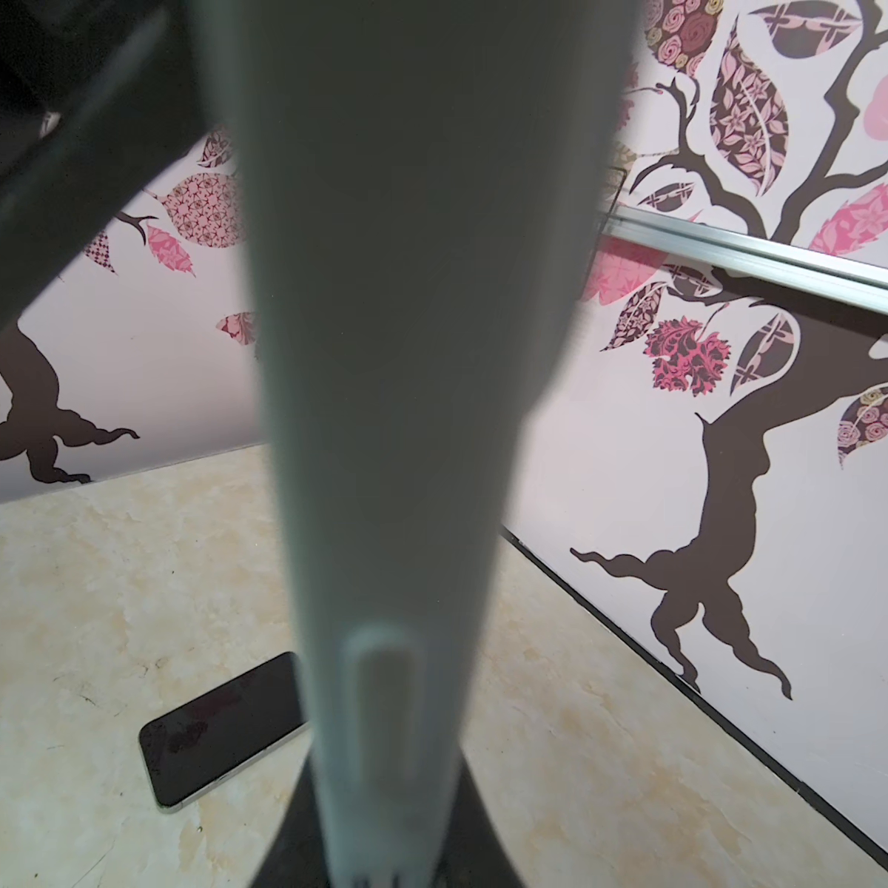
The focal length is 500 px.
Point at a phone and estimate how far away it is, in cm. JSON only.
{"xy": [198, 744], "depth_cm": 41.0}
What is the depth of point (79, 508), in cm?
61.4
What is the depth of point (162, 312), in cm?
68.8
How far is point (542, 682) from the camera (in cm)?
52.6
